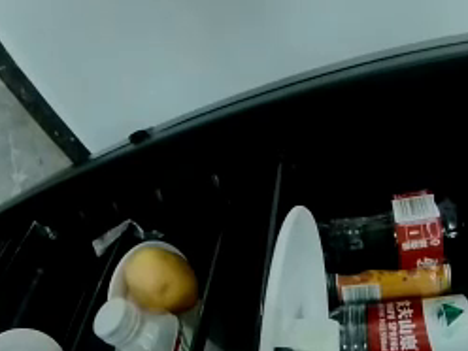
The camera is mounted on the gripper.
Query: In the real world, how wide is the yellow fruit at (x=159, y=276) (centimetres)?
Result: 7.0
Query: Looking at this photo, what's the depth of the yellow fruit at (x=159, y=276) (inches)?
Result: 10.5
